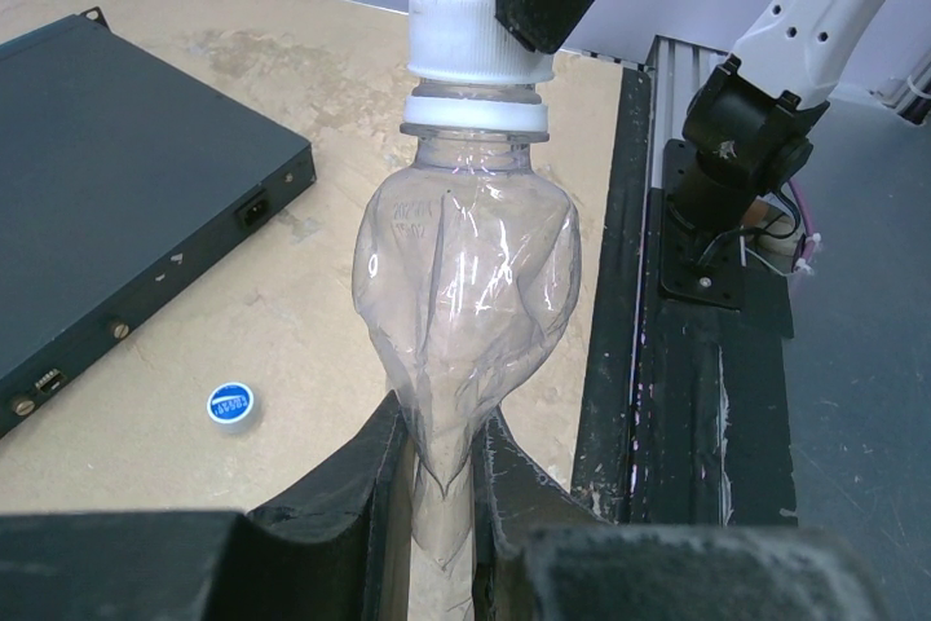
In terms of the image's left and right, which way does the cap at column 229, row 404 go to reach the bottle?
right
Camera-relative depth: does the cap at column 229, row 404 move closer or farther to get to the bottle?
closer
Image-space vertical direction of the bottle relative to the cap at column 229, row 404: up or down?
up
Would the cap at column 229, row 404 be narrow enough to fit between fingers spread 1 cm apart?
no
